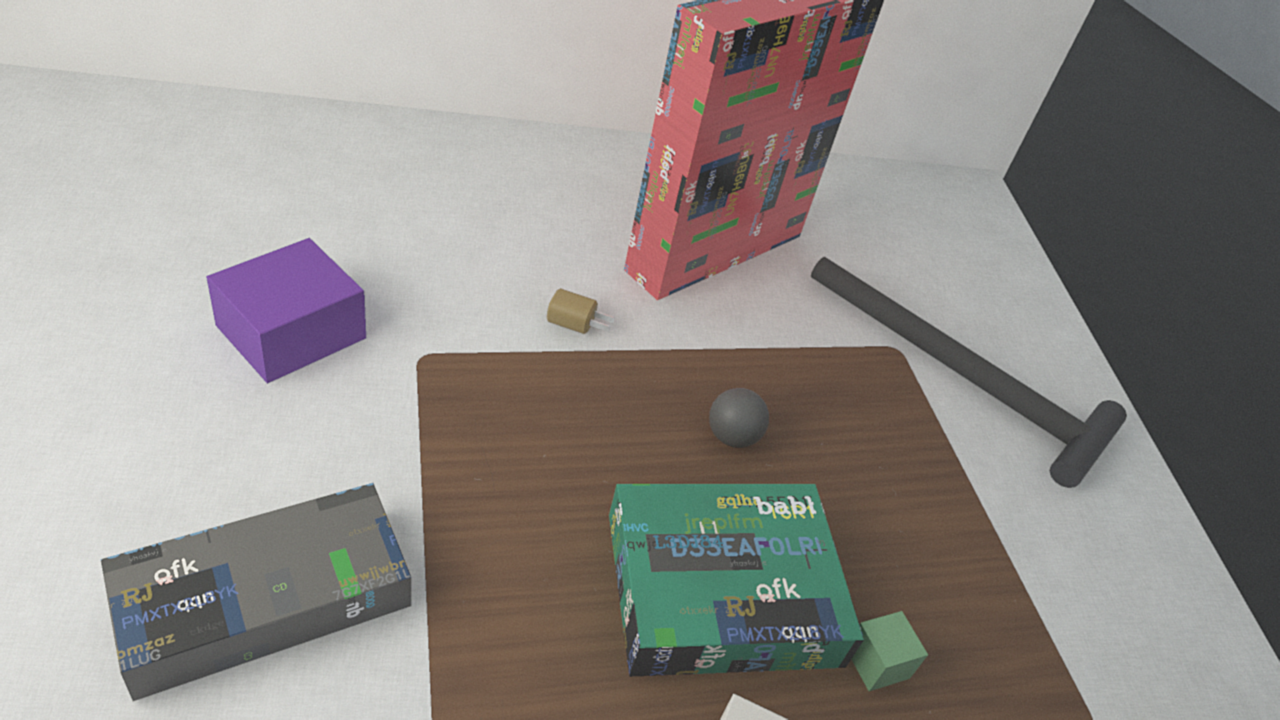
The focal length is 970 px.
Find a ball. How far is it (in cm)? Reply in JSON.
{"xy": [739, 417], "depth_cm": 77.0}
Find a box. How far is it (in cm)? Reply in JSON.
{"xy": [742, 132], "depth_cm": 83.1}
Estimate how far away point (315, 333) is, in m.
0.772
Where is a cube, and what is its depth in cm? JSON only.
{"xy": [888, 651], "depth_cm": 65.2}
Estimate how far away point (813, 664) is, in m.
0.665
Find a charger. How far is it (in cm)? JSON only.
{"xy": [575, 312], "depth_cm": 85.2}
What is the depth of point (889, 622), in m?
0.668
